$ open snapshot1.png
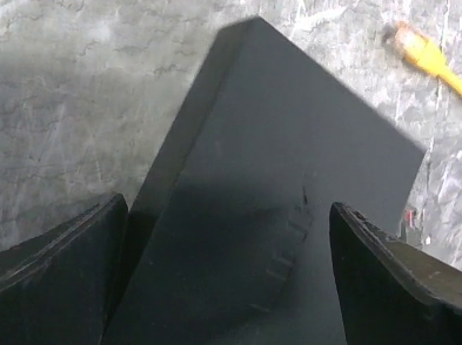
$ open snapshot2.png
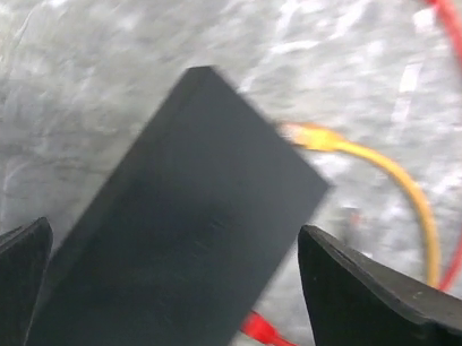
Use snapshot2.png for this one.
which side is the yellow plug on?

right

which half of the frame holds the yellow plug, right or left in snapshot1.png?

right

